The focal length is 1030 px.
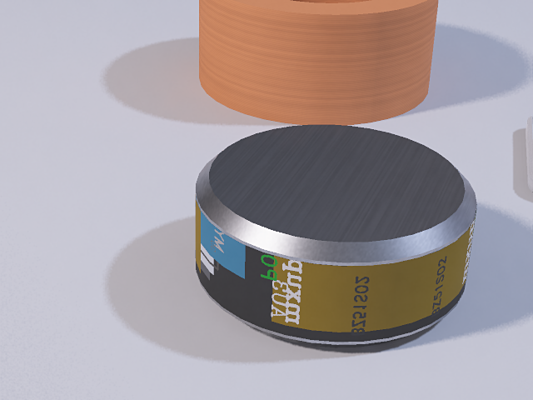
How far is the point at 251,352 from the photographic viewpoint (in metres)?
0.290

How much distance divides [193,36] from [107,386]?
0.279 meters

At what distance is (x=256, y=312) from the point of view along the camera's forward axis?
291mm

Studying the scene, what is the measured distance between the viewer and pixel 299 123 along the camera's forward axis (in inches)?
16.86

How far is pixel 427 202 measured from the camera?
0.298 metres

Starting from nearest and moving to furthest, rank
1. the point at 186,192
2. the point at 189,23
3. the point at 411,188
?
the point at 411,188 → the point at 186,192 → the point at 189,23

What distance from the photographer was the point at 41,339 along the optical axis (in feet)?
0.960

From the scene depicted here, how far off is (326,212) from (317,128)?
57mm

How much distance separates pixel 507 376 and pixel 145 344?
102mm

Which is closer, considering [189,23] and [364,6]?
[364,6]

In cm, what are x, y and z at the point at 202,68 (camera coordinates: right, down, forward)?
(-2.8, -5.8, 45.6)

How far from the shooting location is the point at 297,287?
11.06 inches

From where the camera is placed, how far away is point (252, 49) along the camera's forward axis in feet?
1.381

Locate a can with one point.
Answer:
[333, 234]

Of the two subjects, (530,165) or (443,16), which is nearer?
(530,165)

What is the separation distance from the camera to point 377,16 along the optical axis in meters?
0.410

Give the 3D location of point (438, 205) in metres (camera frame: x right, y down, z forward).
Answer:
(0.050, 0.002, 0.297)

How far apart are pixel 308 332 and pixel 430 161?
0.237 ft
